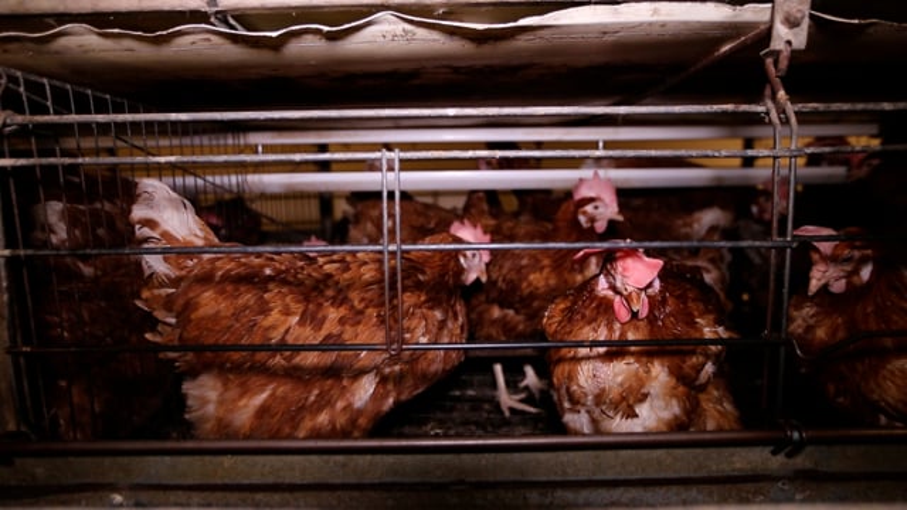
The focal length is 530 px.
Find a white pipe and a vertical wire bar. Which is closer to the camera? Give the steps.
White pipe: at (481, 135), depth ~ 72.2 cm
Vertical wire bar: at (771, 252), depth ~ 41.6 cm
Depths: 41.6 < 72.2
Closer to the camera: vertical wire bar
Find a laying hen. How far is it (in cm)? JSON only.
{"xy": [301, 322], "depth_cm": 52.1}
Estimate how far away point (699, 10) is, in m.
0.421
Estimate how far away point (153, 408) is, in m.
0.666
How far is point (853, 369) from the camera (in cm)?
52.7
